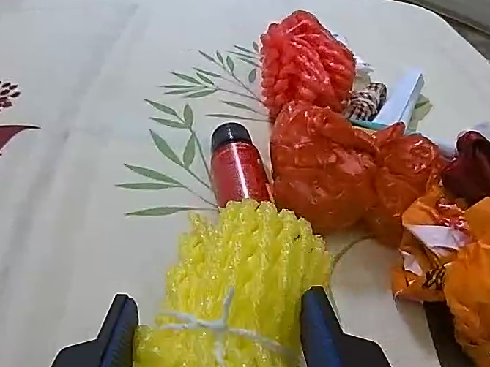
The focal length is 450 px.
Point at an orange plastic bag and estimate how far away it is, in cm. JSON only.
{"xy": [340, 173], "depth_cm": 17.2}
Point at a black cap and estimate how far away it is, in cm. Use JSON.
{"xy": [225, 134], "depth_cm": 21.3}
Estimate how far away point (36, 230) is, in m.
0.186
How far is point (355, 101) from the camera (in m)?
0.255
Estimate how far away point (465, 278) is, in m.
0.136
